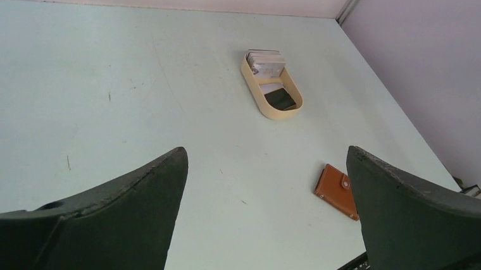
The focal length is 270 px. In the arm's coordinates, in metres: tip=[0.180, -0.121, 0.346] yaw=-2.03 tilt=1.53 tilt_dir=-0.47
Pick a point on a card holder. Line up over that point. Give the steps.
Card holder: at (332, 190)
Going straight down, the gripper lands at: (185, 259)
Error right in the picture ≈ 0.268 m
Error up in the picture ≈ 0.141 m
Picture right, in the arm's axes = (cos(yaw), sin(yaw)) = (cos(-2.03), sin(-2.03)) = (-0.443, -0.896)
Picture up, in the arm's axes = (-sin(yaw), cos(yaw)) = (0.896, -0.443)
Move = error right * picture right + error up * picture up = 0.268 * (-0.443, -0.896) + 0.141 * (0.896, -0.443) = (0.008, -0.303) m
New position = tip + move = (0.180, -0.121) + (0.008, -0.303) = (0.188, -0.424) m
Length of the move = sqrt(0.008^2 + (-0.303)^2) = 0.303 m
Lined up before moving (within 0.02 m)? 0.303 >= 0.02, so no
